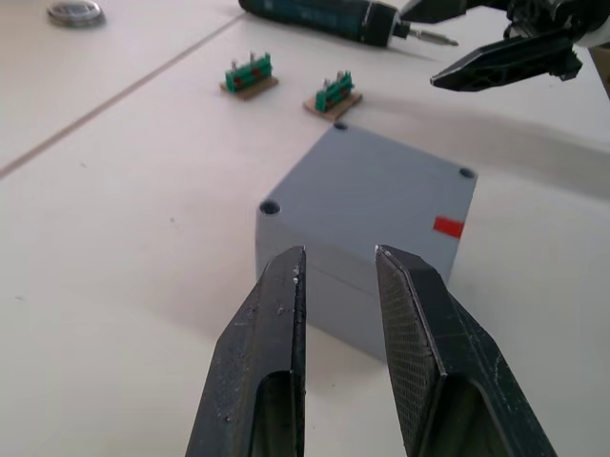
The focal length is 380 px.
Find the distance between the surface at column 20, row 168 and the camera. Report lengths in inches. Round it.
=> 9 in.
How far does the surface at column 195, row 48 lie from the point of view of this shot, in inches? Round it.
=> 14 in.
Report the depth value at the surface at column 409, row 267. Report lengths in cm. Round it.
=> 8 cm.
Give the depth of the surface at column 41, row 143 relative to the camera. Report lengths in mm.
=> 239 mm.
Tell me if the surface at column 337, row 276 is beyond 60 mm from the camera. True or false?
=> True.
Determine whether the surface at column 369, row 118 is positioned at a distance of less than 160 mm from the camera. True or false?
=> False.
